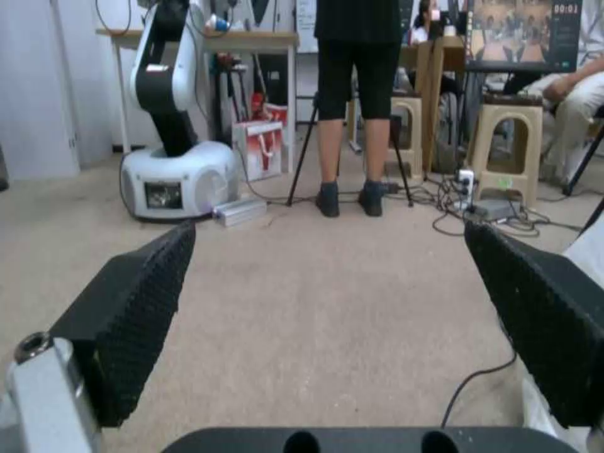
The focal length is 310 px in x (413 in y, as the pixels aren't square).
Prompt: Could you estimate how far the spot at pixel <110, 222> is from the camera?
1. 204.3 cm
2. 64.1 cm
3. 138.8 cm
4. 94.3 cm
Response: 3

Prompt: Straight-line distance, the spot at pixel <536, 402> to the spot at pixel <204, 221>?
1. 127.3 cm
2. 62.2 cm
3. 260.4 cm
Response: 1

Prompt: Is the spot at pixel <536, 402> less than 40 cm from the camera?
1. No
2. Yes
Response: 1

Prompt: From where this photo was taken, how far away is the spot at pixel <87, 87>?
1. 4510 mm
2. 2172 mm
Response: 2

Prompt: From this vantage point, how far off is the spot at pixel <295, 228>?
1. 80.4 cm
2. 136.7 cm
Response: 2

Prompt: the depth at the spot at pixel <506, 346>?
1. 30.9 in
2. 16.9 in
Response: 1

